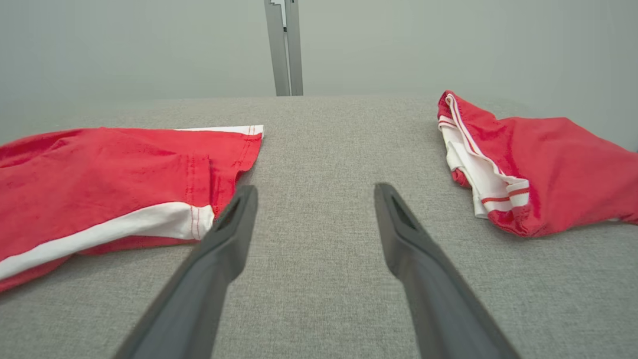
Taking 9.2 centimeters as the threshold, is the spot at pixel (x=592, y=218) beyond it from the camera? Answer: yep
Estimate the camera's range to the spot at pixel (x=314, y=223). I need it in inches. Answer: about 9.4 inches
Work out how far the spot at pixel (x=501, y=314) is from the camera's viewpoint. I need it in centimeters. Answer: about 18.7 centimeters
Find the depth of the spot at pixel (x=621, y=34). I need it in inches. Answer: about 25.4 inches
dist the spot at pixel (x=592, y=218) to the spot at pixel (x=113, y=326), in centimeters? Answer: about 35.1 centimeters
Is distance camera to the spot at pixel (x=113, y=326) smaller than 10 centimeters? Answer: nope
